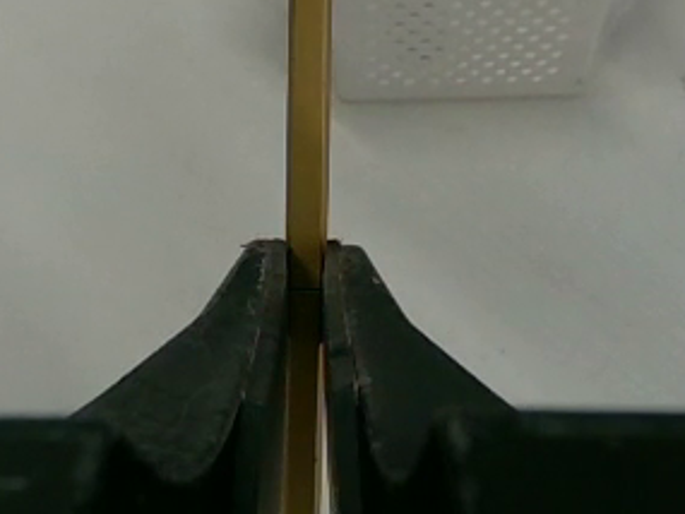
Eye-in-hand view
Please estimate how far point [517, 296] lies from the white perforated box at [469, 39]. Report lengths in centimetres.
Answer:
11.4 centimetres or so.
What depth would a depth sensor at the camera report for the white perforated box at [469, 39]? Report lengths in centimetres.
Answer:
The white perforated box at [469, 39] sits about 41.5 centimetres away.
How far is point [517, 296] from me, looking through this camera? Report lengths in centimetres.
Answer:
About 40.9 centimetres from the camera.
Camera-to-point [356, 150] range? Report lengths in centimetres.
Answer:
Somewhere near 44.5 centimetres.
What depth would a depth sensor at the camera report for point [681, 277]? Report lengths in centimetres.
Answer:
Point [681, 277] sits about 41.1 centimetres away.
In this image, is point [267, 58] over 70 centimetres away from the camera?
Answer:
nope
